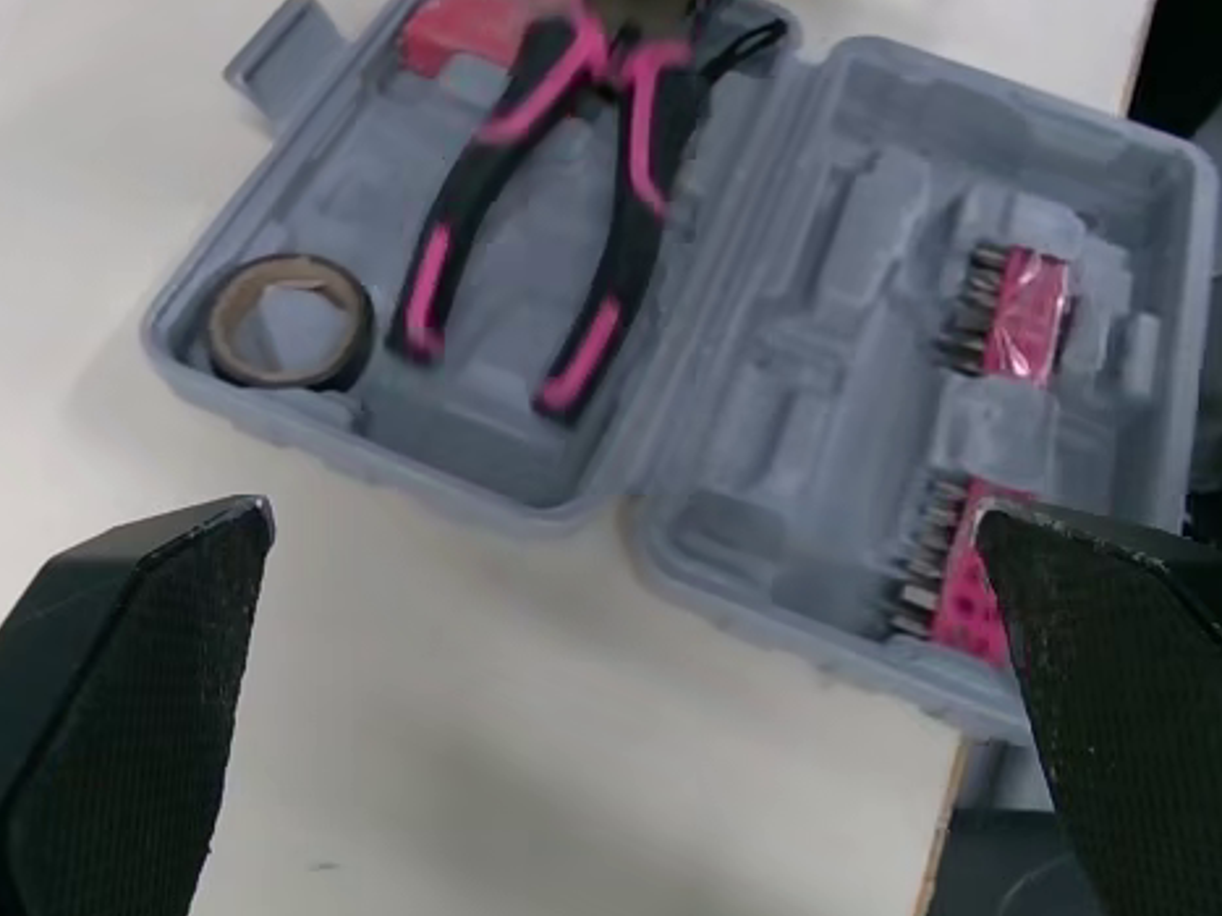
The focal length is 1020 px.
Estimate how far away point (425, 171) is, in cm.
29.7
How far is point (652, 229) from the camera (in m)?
0.253
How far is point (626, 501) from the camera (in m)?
0.253
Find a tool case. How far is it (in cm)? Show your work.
Location: (781, 412)
Endpoints: (266, 160), (1184, 474)
Span in the image = sqrt((1184 - 266)^2 + (474 - 160)^2) = 970 px
Real span: about 25.6 cm
Depth = focal length * real span / span in the image = 1020 * 25.6 / 970 = 26.9 cm
